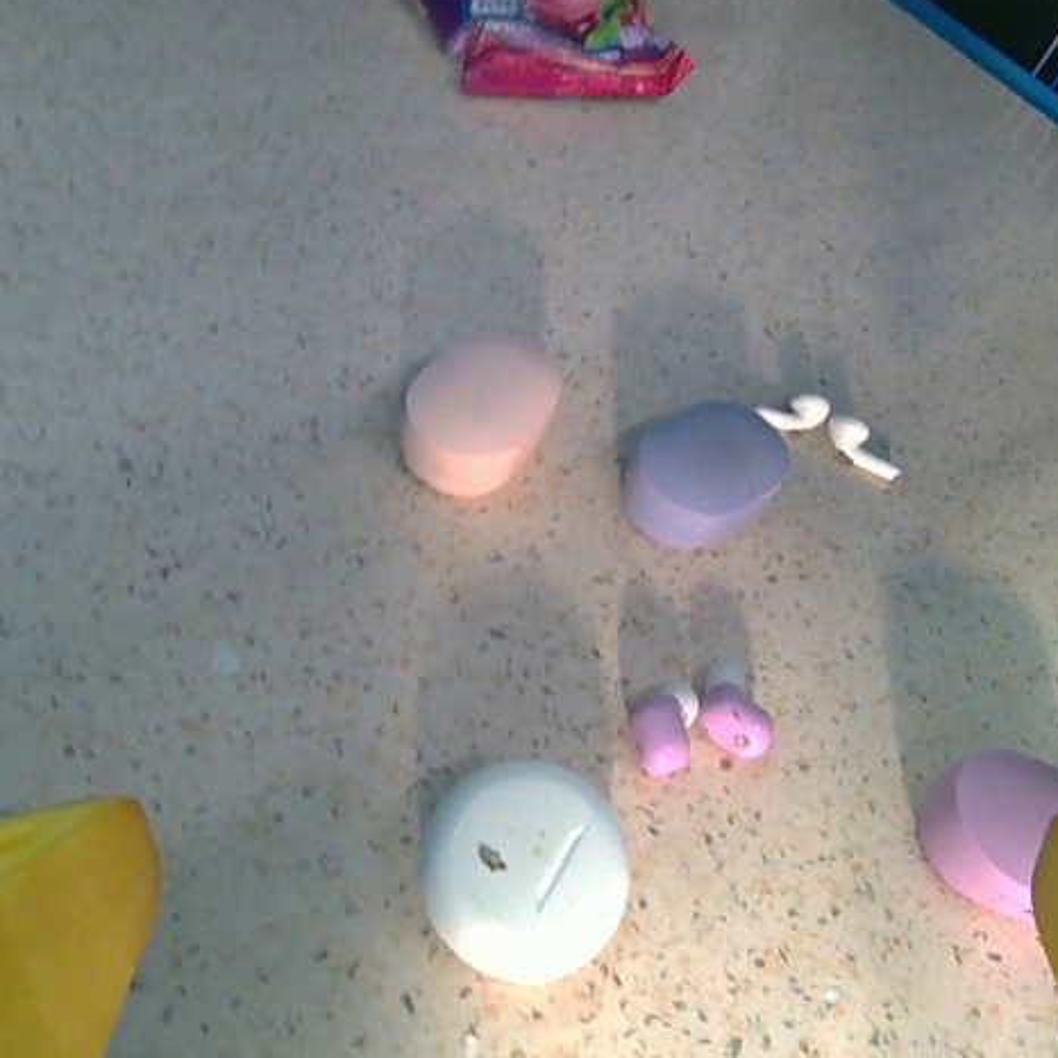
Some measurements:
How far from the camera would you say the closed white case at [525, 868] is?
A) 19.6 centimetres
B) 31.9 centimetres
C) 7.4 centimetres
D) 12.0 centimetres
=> A) 19.6 centimetres
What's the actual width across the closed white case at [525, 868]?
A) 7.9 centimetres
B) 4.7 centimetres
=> B) 4.7 centimetres
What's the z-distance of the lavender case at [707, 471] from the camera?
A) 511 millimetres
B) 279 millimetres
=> B) 279 millimetres
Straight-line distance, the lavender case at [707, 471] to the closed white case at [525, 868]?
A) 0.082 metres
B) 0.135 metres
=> B) 0.135 metres
